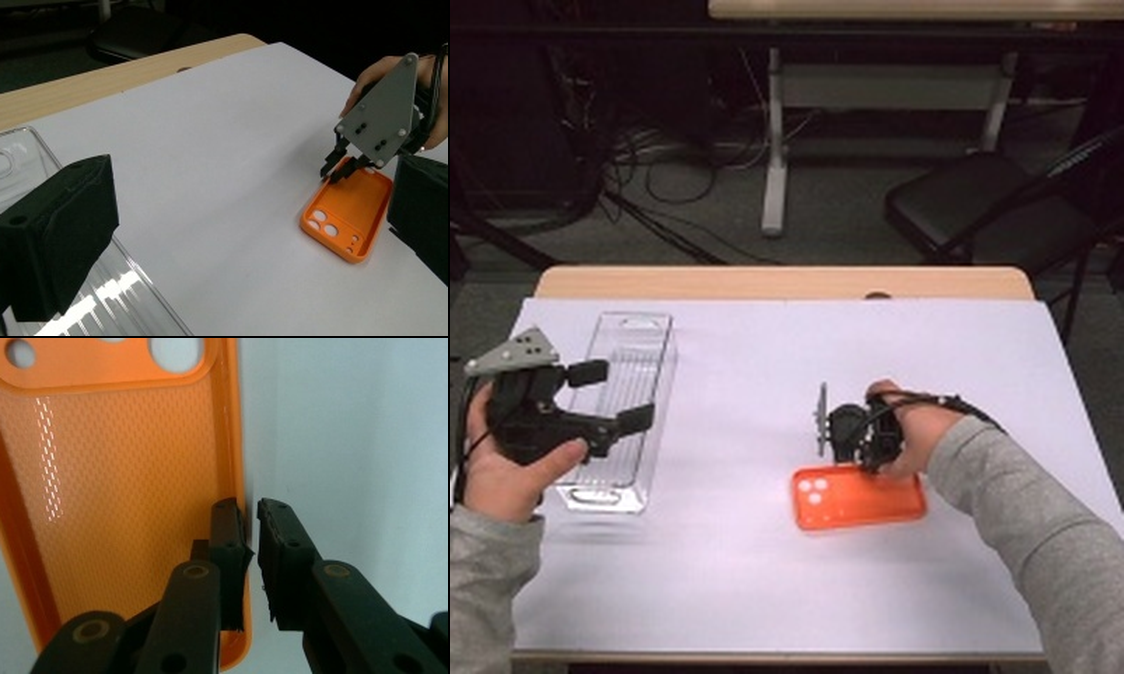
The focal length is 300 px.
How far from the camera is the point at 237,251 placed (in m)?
0.289

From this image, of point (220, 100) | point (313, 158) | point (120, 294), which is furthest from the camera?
point (220, 100)

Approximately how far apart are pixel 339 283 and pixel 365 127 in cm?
14.8

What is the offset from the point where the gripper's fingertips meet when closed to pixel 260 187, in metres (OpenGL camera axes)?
(0.030, -0.016, -0.241)

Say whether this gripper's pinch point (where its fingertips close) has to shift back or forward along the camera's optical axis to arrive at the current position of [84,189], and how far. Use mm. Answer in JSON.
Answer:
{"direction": "back", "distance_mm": 36}

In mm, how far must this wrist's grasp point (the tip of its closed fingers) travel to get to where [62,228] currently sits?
67

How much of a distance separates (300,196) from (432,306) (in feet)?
0.540

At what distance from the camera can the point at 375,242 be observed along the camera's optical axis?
12.89 inches

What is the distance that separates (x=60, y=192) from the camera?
0.071 meters

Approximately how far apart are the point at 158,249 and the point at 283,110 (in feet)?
0.991

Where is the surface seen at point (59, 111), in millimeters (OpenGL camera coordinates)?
(-217, 75, -404)

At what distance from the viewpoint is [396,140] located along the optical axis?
0.780ft

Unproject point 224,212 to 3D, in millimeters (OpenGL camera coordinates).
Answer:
(1, -46, -319)

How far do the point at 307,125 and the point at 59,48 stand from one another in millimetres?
1641

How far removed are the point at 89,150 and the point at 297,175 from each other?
24.8cm

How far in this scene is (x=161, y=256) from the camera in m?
0.272

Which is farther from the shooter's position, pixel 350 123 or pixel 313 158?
pixel 313 158

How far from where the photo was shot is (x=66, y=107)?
16.23 inches

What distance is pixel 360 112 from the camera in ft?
0.810

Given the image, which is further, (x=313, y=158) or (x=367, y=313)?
(x=313, y=158)

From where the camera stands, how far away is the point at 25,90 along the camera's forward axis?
42.2 cm

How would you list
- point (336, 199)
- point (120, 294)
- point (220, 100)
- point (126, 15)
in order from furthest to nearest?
point (126, 15), point (220, 100), point (336, 199), point (120, 294)

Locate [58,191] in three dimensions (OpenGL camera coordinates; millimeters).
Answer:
(-39, -5, -72)

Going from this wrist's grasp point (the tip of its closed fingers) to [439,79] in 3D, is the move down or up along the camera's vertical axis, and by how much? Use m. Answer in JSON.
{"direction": "up", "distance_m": 0.084}

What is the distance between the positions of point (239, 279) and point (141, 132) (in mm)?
215

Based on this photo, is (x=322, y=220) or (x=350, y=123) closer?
(x=350, y=123)

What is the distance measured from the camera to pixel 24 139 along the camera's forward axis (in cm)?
25.7
